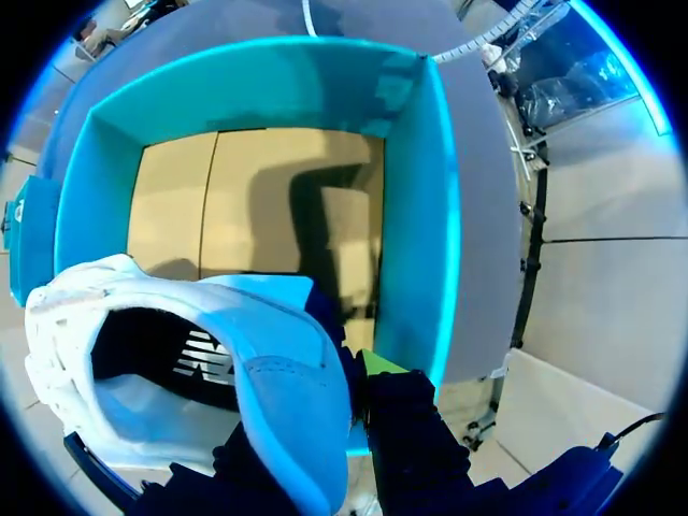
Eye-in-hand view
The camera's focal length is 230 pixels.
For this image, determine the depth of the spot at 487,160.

10.5 inches

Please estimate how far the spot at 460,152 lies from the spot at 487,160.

2.1 inches

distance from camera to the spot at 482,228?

10.5 inches

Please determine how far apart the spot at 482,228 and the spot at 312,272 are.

9.1 inches

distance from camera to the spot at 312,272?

9.6 inches

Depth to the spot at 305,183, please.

9.5 inches

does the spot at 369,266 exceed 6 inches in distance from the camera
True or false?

true

